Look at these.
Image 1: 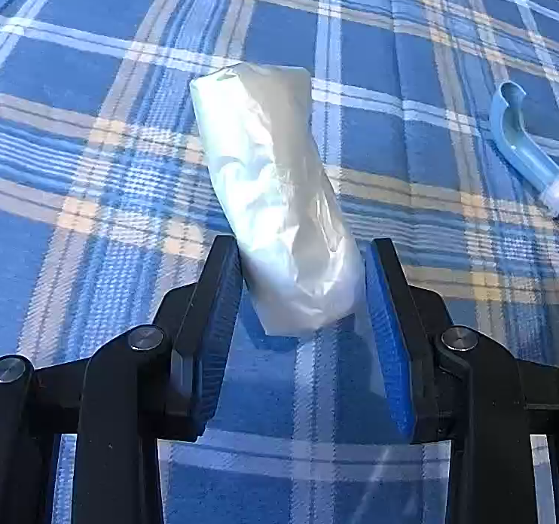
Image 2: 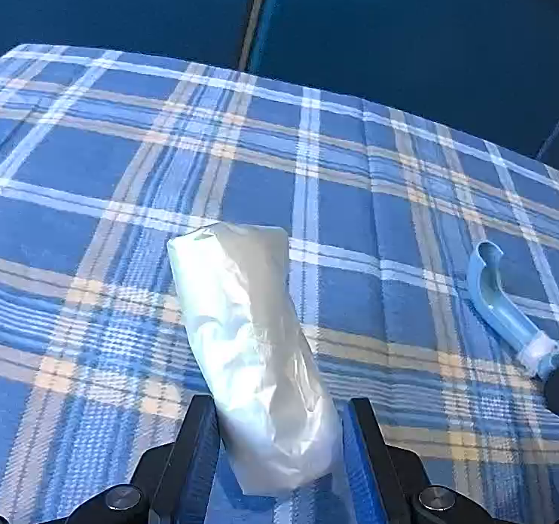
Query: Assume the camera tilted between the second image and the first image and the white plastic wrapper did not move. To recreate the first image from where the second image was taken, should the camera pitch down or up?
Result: down
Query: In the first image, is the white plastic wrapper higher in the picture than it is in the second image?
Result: yes
